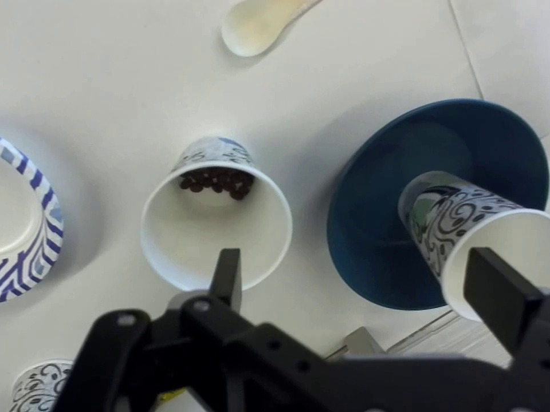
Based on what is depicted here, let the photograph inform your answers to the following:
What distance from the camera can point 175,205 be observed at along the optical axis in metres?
0.32

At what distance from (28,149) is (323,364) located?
316mm

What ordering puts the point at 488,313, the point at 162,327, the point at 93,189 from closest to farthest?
1. the point at 162,327
2. the point at 488,313
3. the point at 93,189

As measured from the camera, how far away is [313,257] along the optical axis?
15.76 inches

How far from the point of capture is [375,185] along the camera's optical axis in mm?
374

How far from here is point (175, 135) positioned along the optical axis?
1.089 ft

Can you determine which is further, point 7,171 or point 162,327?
point 7,171

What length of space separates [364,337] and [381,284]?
99 millimetres

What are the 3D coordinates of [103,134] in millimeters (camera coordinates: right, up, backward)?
(-132, 55, -324)

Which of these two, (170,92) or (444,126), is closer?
(170,92)

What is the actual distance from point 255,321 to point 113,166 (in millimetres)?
204

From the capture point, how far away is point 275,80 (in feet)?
1.06

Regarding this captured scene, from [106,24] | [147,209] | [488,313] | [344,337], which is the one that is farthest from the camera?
[344,337]

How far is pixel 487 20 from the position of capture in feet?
1.07

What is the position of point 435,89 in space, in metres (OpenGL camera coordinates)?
(0.132, 0.096, -0.345)

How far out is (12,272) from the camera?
0.34 metres

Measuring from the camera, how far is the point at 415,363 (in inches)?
3.71

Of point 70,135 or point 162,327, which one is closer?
point 162,327

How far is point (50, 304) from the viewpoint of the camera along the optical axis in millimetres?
379

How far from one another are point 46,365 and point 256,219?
0.860 feet

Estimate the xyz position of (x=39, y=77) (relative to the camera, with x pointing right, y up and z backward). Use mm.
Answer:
(-167, 92, -301)

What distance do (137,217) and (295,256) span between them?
0.15 m

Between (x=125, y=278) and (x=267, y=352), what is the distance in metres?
0.32
